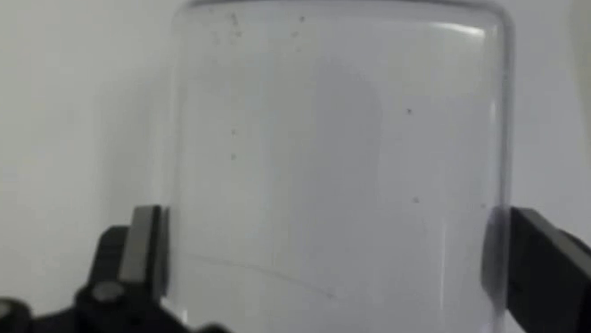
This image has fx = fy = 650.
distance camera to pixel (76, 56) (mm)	255
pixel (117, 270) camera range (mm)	128
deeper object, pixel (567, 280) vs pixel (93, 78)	pixel (93, 78)
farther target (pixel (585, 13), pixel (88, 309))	pixel (585, 13)
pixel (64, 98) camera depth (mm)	256
